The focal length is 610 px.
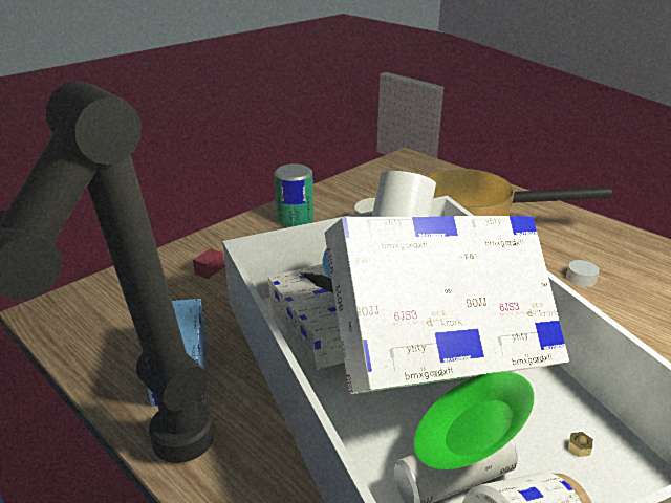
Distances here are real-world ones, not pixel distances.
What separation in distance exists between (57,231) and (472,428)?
46.5 centimetres

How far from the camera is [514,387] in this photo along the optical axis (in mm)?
672

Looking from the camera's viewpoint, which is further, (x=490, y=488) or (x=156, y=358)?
(x=156, y=358)

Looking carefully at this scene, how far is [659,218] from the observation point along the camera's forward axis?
2.645 meters

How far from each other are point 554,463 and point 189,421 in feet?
1.416

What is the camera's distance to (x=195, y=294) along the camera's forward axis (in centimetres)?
101.5

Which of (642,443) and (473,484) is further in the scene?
(642,443)

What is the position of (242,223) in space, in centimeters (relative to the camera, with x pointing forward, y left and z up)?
(122.5, 18.6, 5.6)

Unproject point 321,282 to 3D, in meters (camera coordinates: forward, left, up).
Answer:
(0.853, 0.020, -0.043)

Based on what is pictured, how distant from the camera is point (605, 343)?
30.43 inches

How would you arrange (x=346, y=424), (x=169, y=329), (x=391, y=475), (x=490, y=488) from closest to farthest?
(x=490, y=488) → (x=169, y=329) → (x=391, y=475) → (x=346, y=424)

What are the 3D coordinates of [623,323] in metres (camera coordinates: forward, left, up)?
(0.953, -0.449, -0.112)

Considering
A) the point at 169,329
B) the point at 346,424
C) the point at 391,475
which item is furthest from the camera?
the point at 346,424

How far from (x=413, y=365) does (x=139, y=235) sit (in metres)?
0.321

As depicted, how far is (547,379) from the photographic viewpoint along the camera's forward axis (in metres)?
0.840

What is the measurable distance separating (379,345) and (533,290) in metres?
0.239

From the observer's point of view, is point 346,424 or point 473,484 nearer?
point 473,484

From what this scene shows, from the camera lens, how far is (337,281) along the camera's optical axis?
71.1cm

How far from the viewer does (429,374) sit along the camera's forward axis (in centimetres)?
67.8

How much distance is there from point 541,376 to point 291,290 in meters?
0.375

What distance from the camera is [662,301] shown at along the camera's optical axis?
1.003 metres

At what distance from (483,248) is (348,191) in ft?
2.048

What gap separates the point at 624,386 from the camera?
0.758 m
